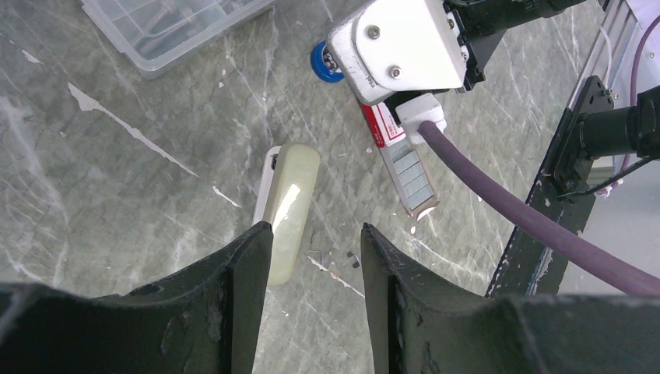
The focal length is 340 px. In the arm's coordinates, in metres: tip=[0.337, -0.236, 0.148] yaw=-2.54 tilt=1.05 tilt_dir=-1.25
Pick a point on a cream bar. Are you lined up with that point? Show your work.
Cream bar: pixel (292, 206)
Spot straight below the gripper: (248, 225)
Error right in the picture ~ 0.020 m
Error up in the picture ~ 0.014 m
Picture right, in the arm's axes = (cos(yaw), sin(yaw)) = (cos(-2.54), sin(-2.54)) = (-0.824, -0.566)
Picture up, in the arm's axes = (-sin(yaw), cos(yaw)) = (0.566, -0.824)
Move = error right * picture right + error up * picture up = 0.020 * (-0.824, -0.566) + 0.014 * (0.566, -0.824) = (-0.009, -0.023) m
Target = tip + move = (0.337, -0.236) + (-0.009, -0.023) = (0.328, -0.259) m
Distance to move = sqrt((-0.009)**2 + (-0.023)**2) = 0.025 m
Lined up (within 0.02 m)? 0.025 >= 0.02, so no
